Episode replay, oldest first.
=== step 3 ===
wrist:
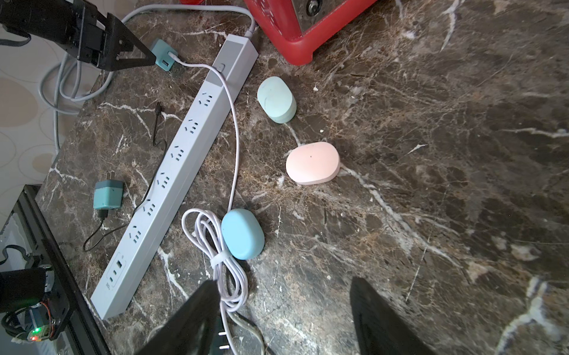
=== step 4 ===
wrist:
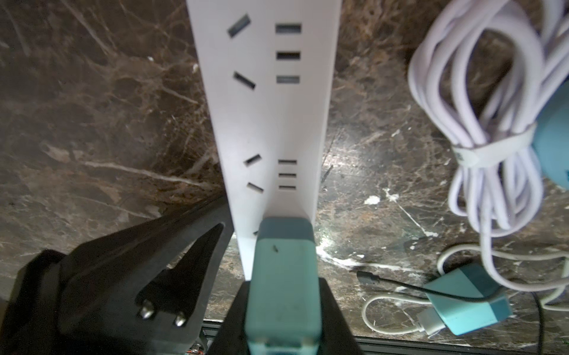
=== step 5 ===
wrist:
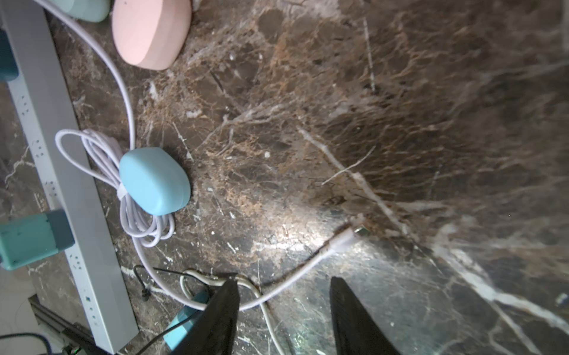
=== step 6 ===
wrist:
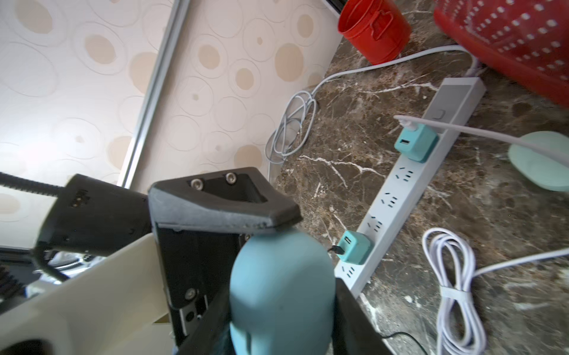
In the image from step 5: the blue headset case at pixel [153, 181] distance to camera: 0.147m.
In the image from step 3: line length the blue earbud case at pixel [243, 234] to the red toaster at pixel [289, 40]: 0.222m.
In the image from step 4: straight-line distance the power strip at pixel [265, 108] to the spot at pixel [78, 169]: 0.144m.
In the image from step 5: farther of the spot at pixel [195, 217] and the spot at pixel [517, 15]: The spot at pixel [195, 217].
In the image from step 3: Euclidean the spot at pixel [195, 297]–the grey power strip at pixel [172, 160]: 0.257m.
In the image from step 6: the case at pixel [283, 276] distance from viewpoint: 0.074m.
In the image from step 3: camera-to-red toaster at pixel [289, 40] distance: 0.241m.
